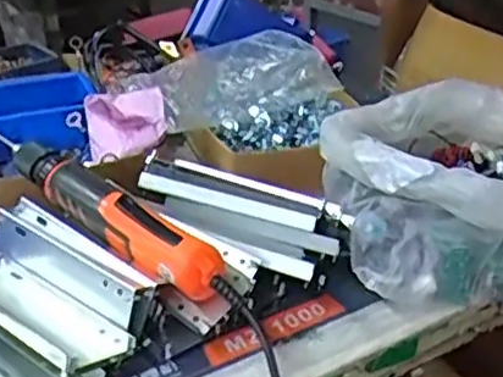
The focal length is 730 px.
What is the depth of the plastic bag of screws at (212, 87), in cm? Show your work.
Endpoints: (109, 93), (295, 36)
Physical size ≈ 22.2 cm
Size in the image = √((295 − 109)² + (93 − 36)²) = 195 px
Depth = focal length × physical size ÷ size in the image = 730 × 22.2 ÷ 195 = 83.1 cm
